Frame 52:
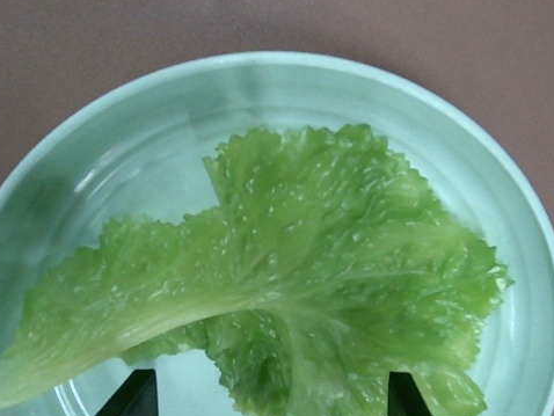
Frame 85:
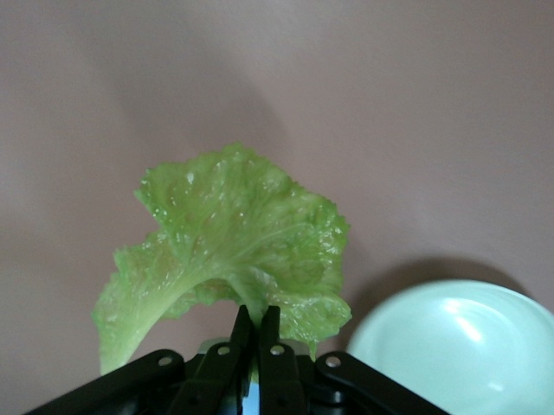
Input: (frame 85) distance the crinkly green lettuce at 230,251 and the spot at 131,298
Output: 5.8 cm
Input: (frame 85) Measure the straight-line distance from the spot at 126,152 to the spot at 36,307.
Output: 23.2 cm
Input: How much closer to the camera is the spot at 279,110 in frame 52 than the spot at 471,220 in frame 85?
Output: 15.9 cm
